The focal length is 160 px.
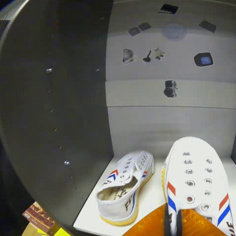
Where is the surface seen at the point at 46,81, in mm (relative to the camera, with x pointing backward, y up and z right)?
(-202, 59, -103)

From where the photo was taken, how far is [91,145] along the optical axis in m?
0.326

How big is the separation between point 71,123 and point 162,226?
8.73 inches

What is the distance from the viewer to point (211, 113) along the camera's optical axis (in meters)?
0.330

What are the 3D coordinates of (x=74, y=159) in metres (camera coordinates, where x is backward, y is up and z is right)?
(-0.262, -0.075, -0.079)

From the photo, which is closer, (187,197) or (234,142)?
(187,197)

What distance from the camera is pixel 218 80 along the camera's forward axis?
1.014 feet

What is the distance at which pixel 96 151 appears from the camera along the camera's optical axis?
345 mm

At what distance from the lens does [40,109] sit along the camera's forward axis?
7.72 inches

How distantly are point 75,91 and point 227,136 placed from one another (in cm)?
36.3

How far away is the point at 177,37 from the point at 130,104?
0.220 m

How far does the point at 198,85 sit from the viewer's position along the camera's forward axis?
327 mm

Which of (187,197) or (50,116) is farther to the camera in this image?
(50,116)

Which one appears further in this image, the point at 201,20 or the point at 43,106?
the point at 201,20

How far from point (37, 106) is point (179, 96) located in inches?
11.55

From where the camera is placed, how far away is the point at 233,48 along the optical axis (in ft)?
0.913

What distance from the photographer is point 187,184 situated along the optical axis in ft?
0.412
